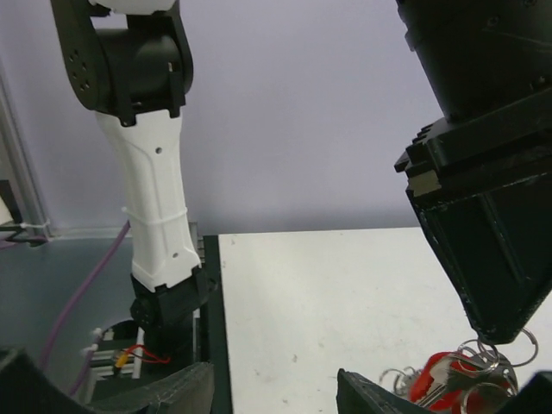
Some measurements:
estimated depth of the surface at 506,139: 10.5 cm
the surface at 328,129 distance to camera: 65.7 cm
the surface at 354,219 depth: 79.1 cm
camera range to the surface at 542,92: 9.5 cm
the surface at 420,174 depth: 11.8 cm
